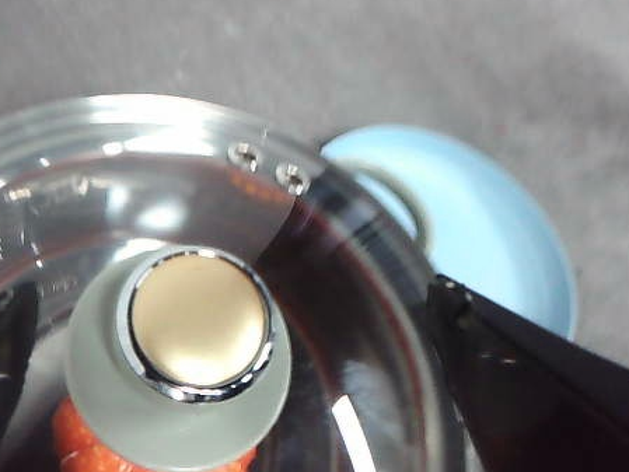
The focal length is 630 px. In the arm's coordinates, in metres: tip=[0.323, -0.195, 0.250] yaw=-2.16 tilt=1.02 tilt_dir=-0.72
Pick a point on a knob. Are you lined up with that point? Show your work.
Knob: pixel (196, 322)
Where the gripper would land if lowered straight down: (195, 379)
Offset right in the image ≈ -0.001 m
Offset up in the image ≈ 0.015 m
Image right, in the arm's axes = (cos(yaw), sin(yaw)) = (cos(-2.16), sin(-2.16)) = (-0.556, -0.831)
Image up, in the arm's axes = (-sin(yaw), cos(yaw)) = (0.831, -0.556)
Move = offset right × image right + offset up × image up = -0.001 × (-0.556, -0.831) + 0.015 × (0.831, -0.556) = (0.013, -0.008) m
Target = tip + move = (0.323, -0.195) + (0.013, -0.008) = (0.336, -0.203) m
Distance to move = √(0.013² + (-0.008)²) = 0.015 m
Lined up (within 0.02 m)? 0.015 < 0.02, so yes
